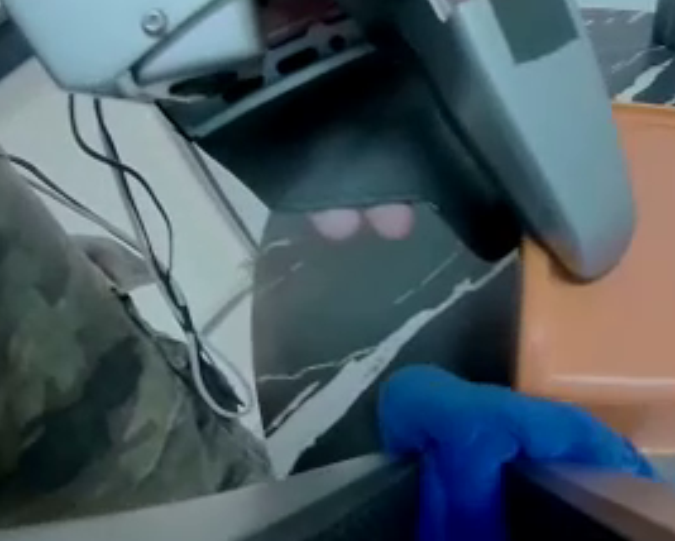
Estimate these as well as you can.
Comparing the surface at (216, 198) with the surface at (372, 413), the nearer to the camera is the surface at (372, 413).
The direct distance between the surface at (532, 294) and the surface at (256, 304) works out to 16.7 centimetres.
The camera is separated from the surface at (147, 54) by 9.5 centimetres.
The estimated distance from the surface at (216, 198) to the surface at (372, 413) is 85.2 centimetres.
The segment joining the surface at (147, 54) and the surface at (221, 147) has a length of 4.5 centimetres.
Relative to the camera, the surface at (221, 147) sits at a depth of 13.6 centimetres.
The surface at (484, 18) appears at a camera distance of 7.7 centimetres.
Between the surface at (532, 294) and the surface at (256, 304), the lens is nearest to the surface at (532, 294).
